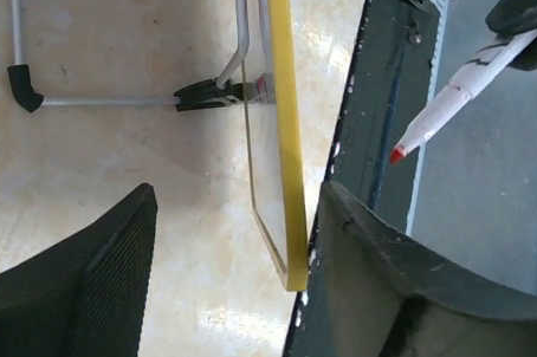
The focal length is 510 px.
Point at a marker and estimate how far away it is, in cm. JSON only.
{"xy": [478, 72], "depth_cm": 16.4}
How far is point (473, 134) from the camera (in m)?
0.601
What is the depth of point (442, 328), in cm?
6.2
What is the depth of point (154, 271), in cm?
31.7
